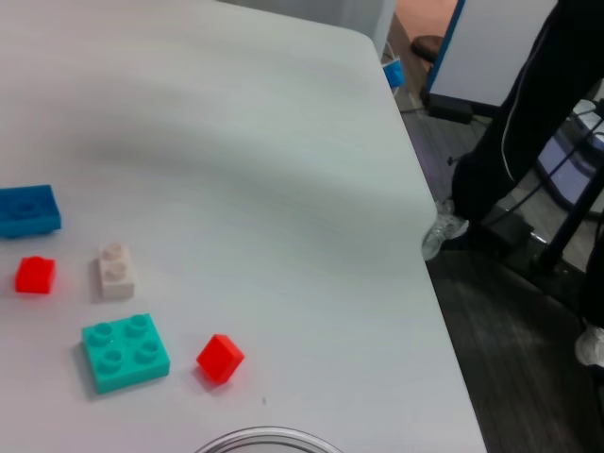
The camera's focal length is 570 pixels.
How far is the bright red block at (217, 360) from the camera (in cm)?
26.4
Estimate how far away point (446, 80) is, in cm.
235.7
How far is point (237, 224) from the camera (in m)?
0.364
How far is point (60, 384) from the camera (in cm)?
25.0
